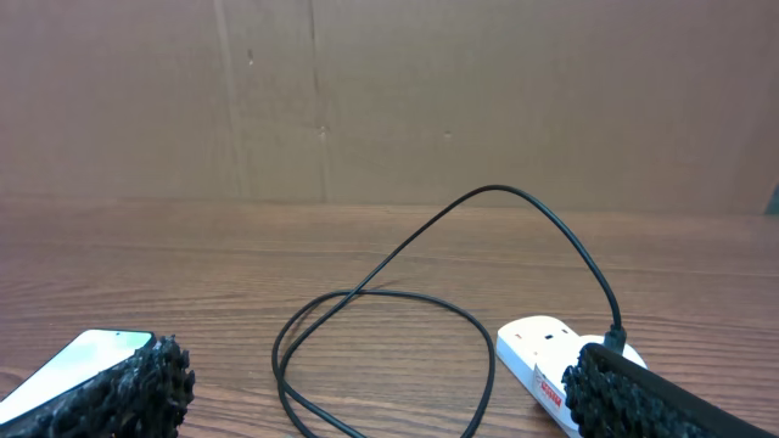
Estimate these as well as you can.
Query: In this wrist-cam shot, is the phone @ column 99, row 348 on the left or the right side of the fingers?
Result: left
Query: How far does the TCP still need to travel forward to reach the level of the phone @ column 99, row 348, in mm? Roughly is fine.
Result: 194 millimetres
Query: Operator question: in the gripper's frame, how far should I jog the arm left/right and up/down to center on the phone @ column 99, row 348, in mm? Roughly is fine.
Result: left 256 millimetres and down 179 millimetres
